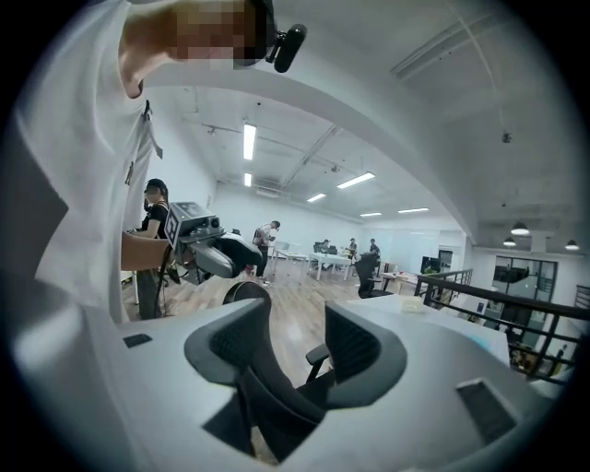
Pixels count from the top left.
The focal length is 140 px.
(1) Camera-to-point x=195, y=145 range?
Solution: Approximately 2.91 m.
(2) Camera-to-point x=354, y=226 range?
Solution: Approximately 6.64 m.
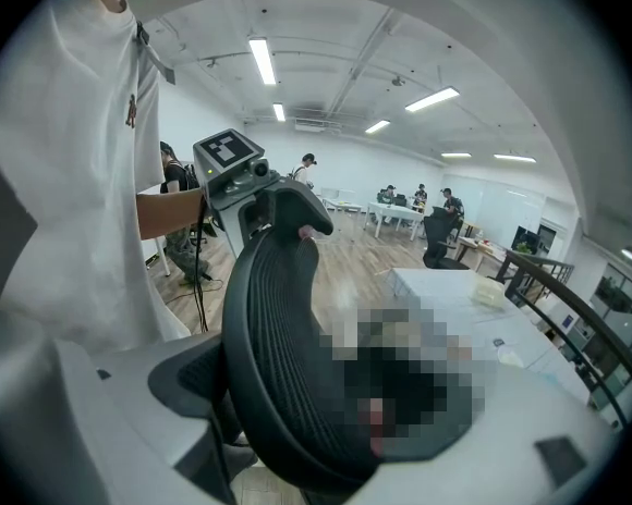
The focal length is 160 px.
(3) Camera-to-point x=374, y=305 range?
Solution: Approximately 1.72 m.
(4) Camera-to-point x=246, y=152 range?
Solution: Approximately 0.19 m.
